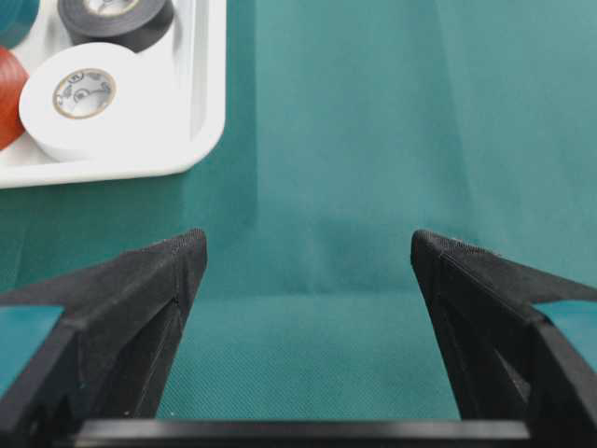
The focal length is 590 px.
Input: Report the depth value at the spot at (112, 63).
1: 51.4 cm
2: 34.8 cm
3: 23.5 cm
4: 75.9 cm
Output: 2: 34.8 cm
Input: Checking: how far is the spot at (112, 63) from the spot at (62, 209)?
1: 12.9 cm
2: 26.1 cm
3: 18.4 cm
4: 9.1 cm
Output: 4: 9.1 cm
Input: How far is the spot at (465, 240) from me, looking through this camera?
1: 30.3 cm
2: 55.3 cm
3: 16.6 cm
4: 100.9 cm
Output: 1: 30.3 cm
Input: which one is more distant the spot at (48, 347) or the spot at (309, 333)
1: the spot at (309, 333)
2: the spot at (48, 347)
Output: 1: the spot at (309, 333)
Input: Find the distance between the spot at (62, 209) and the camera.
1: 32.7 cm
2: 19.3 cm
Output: 1: 32.7 cm
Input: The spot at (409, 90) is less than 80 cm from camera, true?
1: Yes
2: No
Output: 1: Yes
